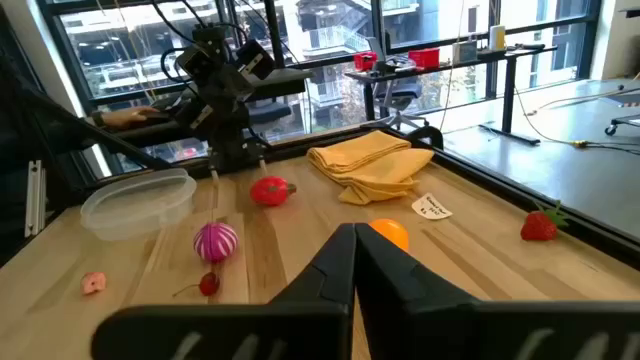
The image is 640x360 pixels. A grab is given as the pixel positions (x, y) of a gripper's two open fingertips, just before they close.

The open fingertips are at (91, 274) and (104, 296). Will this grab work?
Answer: Yes

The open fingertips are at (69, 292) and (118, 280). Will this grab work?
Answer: Yes

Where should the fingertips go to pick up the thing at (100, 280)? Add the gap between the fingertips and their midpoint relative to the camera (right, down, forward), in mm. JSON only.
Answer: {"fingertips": [[73, 297], [115, 276]], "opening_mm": 47, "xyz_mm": [-284, 129, 397]}

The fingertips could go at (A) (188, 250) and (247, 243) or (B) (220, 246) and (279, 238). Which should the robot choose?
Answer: A

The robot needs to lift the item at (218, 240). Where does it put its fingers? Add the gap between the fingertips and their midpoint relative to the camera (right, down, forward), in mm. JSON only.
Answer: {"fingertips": [[188, 262], [246, 236]], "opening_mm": 79, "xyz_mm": [-140, 90, 427]}

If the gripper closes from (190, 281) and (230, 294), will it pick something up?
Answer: Yes

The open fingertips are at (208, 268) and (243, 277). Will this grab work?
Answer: No

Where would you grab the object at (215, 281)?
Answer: [[191, 295], [228, 279]]

